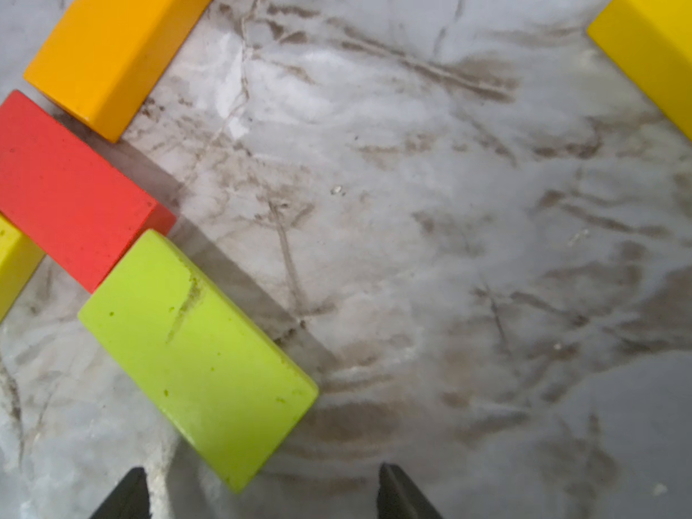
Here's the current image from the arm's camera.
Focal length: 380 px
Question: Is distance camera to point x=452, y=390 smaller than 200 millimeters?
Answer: yep

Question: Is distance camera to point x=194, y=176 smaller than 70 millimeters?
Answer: nope

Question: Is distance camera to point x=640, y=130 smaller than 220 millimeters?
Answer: yep

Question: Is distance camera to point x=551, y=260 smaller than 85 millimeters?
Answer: nope

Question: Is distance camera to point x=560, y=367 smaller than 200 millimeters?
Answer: yep

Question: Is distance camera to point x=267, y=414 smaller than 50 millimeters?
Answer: nope

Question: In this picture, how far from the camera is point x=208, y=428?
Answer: 86 millimeters

